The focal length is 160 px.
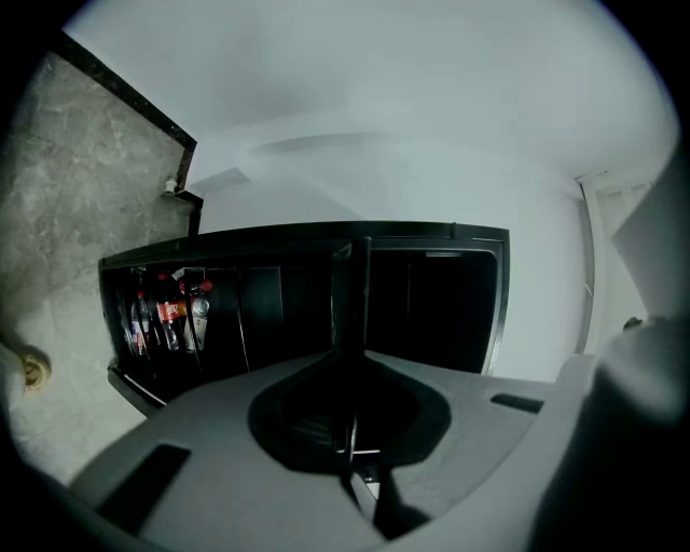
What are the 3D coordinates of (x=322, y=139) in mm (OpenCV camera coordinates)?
(-92, -546, 543)

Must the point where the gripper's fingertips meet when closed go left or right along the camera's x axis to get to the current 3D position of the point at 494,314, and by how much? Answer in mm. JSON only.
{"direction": "right", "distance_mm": 206}

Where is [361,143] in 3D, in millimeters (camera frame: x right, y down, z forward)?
(64, -521, 543)

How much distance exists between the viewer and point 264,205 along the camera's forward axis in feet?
1.96

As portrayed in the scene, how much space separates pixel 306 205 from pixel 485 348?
0.66 meters

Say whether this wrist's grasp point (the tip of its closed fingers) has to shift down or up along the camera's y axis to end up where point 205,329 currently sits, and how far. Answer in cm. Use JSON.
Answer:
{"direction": "down", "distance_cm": 12.7}

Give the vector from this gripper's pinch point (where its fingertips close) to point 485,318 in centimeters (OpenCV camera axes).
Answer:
(20.0, 1.2, 8.4)

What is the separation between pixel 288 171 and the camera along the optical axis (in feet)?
1.91

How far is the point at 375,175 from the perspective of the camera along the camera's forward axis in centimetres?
55.4

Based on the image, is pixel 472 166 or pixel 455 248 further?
pixel 472 166

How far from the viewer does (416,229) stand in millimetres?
179

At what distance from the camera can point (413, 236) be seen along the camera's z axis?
0.18 meters

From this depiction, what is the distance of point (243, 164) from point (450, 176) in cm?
86.1

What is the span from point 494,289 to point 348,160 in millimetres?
631

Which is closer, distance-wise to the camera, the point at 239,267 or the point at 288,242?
the point at 288,242

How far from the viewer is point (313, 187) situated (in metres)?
0.58

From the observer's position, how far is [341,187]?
56.9cm

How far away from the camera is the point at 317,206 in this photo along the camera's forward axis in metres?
0.58

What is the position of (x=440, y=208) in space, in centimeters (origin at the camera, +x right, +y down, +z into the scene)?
(35.7, -25.0, 53.9)

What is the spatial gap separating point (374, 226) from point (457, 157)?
700 mm

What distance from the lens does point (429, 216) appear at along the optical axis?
1.789ft

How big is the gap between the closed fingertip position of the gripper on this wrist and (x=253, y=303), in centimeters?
48.0

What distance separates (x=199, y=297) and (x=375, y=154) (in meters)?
0.77

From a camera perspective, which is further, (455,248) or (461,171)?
(461,171)

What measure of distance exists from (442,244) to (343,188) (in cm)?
50.0
